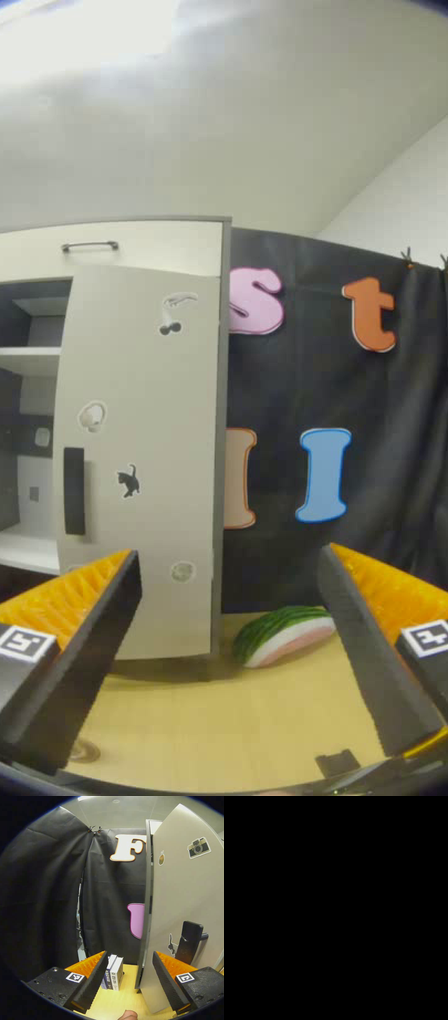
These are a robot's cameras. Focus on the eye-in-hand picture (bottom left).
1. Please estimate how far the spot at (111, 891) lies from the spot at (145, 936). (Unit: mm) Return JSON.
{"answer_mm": 470}
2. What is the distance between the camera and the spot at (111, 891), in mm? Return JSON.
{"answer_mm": 683}
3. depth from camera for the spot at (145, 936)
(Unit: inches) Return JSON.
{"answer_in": 11.5}
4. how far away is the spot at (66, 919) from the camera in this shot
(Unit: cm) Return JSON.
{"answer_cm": 60.6}
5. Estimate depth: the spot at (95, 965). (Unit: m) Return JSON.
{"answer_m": 0.097}
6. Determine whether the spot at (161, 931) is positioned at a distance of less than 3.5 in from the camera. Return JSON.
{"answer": false}
